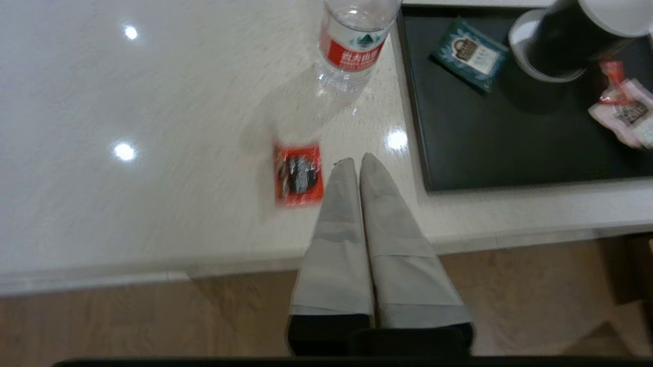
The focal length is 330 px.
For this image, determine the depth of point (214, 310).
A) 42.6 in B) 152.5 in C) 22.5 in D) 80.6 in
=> A)
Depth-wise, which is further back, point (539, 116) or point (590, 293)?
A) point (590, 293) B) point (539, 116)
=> A)
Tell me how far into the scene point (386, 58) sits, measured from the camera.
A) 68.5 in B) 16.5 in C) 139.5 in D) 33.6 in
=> B)
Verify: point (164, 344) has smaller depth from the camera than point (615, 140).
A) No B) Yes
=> A)
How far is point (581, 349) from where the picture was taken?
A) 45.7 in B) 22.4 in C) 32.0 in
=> A)
